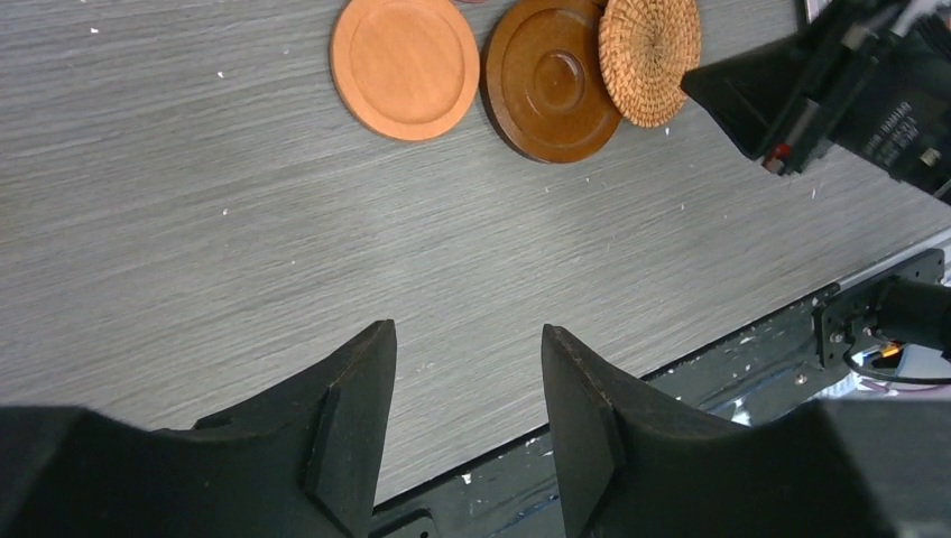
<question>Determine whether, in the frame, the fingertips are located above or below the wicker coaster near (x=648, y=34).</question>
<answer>Below</answer>
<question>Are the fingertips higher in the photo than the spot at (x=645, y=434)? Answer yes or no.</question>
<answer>Yes</answer>
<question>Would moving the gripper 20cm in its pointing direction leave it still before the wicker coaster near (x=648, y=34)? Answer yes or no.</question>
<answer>Yes</answer>
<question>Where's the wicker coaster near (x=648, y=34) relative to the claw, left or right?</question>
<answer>Right</answer>
